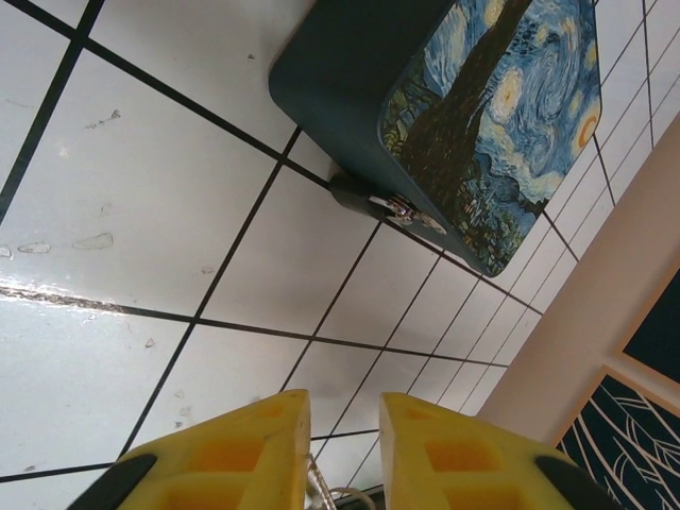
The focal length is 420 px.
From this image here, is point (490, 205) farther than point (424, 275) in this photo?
No

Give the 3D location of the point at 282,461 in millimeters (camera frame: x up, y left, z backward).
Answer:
(-30, 8, -62)

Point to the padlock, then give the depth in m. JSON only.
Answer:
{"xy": [402, 209], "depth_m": 0.223}

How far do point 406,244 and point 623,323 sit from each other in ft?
1.678

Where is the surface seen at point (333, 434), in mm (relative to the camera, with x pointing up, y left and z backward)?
(-167, 5, -396)

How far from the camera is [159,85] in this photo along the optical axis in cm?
16.5

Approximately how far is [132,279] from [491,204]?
0.182 meters

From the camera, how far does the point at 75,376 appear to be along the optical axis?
0.657 ft

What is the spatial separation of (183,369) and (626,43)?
49.2 cm

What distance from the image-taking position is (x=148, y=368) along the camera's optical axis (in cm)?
22.6

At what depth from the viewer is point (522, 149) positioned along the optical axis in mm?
214

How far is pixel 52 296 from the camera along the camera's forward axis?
6.96 inches

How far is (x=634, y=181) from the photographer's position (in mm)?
663

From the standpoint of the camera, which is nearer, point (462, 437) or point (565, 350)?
point (462, 437)

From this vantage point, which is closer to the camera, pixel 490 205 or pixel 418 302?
pixel 490 205

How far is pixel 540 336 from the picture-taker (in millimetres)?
696

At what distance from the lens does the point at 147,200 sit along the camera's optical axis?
18.3 cm

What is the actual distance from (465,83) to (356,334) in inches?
8.83
